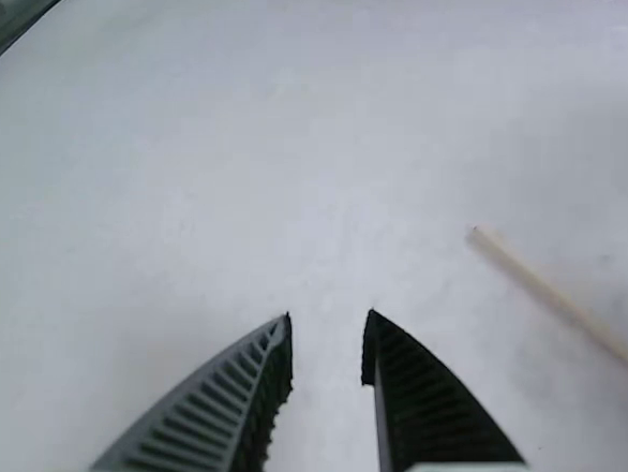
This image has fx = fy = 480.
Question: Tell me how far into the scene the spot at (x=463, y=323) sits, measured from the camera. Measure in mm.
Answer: 225

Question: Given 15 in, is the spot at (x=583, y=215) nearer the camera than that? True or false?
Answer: true

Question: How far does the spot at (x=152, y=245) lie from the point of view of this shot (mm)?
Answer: 285

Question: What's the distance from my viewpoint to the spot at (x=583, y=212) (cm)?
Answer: 25.2

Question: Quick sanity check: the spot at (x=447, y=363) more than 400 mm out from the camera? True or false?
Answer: false

